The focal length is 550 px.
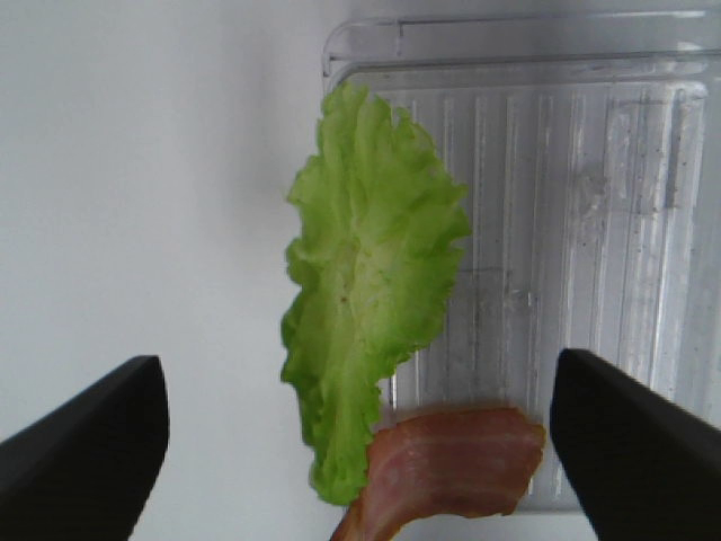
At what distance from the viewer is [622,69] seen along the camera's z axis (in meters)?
0.192

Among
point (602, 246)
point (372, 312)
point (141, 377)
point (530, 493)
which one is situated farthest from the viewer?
point (530, 493)

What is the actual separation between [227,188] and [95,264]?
6.1 cm

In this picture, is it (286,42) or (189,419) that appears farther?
(189,419)

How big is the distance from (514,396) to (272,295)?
4.10 inches

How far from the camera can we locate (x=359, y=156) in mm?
160

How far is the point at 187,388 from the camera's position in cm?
22.8

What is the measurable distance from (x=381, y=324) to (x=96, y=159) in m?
0.121

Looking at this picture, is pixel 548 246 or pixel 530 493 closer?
pixel 548 246

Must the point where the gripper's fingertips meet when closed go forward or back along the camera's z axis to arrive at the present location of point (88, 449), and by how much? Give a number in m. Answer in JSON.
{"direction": "back", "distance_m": 0.032}

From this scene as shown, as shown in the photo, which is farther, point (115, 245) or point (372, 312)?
point (115, 245)

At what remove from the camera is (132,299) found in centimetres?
22.0

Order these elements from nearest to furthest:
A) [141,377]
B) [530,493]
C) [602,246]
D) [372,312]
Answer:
[141,377]
[372,312]
[602,246]
[530,493]

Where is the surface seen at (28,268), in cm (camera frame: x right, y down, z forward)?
(-12.8, 0.9, 21.8)

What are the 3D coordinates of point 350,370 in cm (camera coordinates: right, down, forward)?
(-0.2, 3.6, 16.1)

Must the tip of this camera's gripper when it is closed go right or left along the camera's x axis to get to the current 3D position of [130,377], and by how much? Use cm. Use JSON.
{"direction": "left", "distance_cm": 4.2}

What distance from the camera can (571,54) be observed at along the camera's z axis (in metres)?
0.192

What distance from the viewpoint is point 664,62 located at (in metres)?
0.191

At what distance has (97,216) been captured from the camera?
21.2 centimetres

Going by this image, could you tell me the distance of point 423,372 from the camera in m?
0.223

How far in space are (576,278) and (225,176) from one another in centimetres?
13.7

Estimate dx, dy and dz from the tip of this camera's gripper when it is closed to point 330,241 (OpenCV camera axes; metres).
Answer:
(-0.007, -0.033, 0.018)

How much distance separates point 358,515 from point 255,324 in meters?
0.081

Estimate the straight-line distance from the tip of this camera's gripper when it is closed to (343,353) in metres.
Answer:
0.031

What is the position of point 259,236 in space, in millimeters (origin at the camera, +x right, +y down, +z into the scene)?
(-37, -4, 212)

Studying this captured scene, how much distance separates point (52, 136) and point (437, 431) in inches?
7.21

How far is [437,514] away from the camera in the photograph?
233mm
